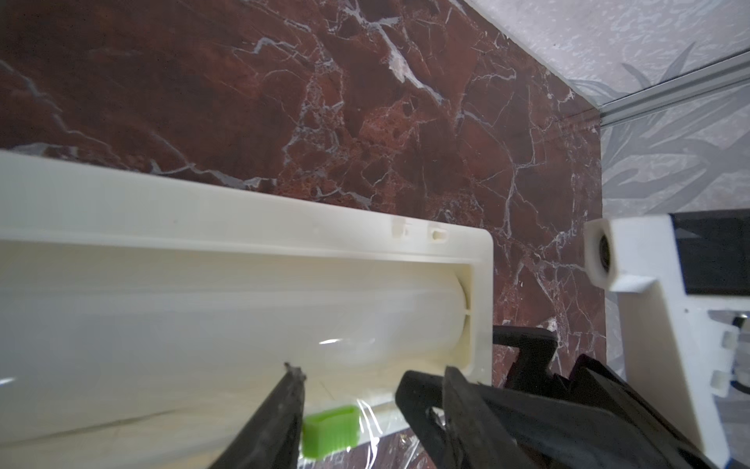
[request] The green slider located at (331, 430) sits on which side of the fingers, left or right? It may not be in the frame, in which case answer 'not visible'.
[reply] Left.
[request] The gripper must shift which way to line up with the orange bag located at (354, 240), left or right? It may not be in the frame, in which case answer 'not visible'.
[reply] not visible
